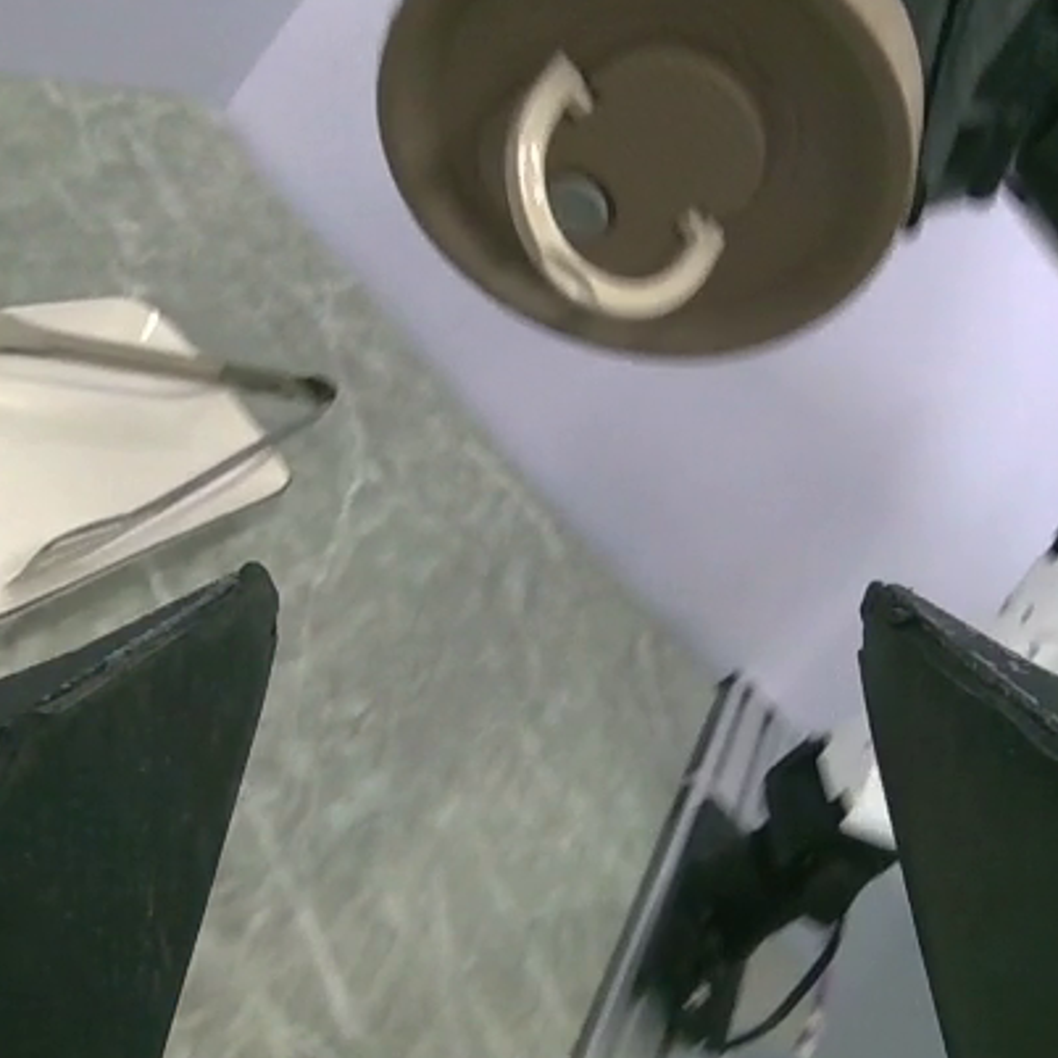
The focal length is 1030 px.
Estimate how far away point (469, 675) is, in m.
0.670
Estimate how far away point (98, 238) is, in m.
0.677
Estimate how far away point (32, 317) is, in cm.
54.9
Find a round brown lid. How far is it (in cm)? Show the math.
Location: (732, 25)
Opposite edges: (380, 100), (922, 100)
Span in the image = 922 - 380 = 542 px
Actual span ≈ 11.0 cm
Depth = focal length × actual span / span in the image = 1030 × 11.0 / 542 = 20.9 cm
